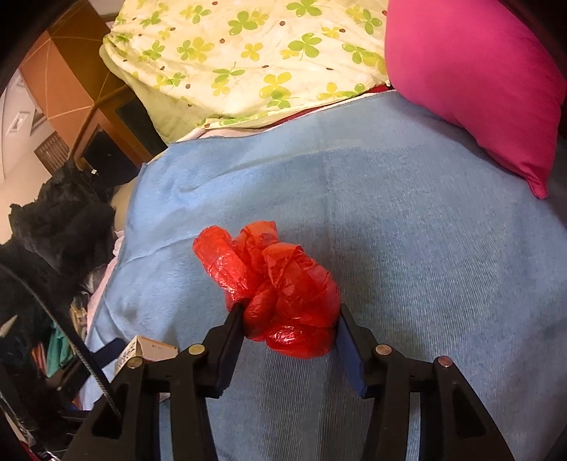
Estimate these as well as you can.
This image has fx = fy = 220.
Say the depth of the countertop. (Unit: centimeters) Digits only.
not in the image

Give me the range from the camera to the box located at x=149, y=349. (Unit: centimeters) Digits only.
14.4

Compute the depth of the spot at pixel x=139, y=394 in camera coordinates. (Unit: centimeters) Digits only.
4.4

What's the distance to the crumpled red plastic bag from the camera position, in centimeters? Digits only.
9.1

